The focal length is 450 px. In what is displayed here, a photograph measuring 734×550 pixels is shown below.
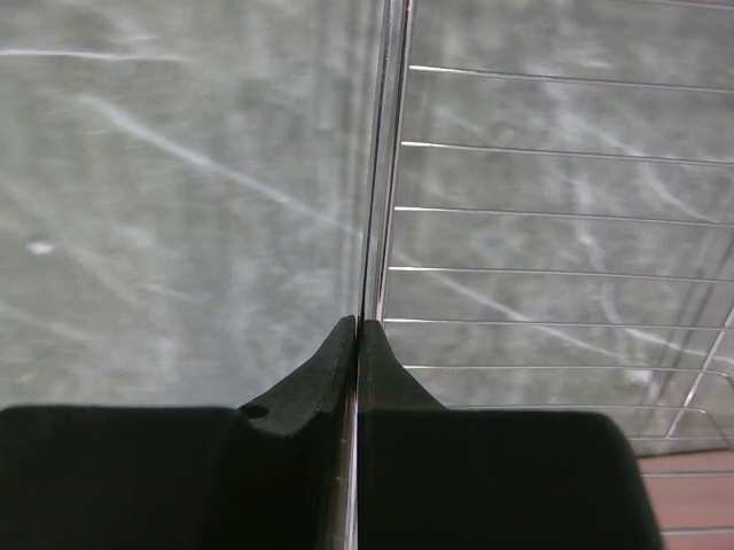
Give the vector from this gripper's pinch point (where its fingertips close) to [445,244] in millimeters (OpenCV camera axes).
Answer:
(43, -34, 94)

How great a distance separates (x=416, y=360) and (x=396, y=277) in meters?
0.060

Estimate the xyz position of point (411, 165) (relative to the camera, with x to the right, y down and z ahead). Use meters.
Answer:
(0.017, -0.053, 0.222)

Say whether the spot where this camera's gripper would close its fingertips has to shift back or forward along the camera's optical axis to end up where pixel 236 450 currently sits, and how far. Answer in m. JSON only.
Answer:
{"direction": "back", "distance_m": 0.113}

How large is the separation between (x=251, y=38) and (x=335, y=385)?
0.541ft

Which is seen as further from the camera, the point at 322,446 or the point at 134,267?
the point at 134,267

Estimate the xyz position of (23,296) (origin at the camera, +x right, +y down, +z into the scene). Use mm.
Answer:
(-188, 13, 238)

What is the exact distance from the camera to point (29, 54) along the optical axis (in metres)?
0.187

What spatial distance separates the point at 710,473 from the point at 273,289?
0.339 meters

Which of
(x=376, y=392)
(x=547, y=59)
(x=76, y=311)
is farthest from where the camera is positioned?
(x=76, y=311)

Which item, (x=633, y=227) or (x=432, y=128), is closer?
(x=432, y=128)

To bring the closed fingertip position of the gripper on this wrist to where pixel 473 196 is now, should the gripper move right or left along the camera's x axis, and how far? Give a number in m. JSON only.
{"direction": "right", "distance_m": 0.055}

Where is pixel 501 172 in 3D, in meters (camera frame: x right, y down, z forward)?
(0.063, -0.051, 0.227)

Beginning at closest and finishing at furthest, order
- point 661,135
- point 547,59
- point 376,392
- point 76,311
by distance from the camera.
1. point 376,392
2. point 547,59
3. point 661,135
4. point 76,311

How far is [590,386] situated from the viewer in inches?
11.86

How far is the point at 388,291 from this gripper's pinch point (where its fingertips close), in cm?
10.6

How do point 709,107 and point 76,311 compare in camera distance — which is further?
point 76,311

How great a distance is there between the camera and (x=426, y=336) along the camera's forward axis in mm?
271

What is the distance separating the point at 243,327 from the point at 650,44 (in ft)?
0.816

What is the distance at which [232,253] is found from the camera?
23.6 cm

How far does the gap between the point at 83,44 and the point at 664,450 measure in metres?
0.439

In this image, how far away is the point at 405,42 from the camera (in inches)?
7.72

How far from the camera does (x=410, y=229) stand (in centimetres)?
23.8

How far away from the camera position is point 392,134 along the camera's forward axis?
21.4 cm

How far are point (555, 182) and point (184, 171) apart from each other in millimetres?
185

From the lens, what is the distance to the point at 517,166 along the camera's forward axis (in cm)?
22.6

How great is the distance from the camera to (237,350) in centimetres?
26.5
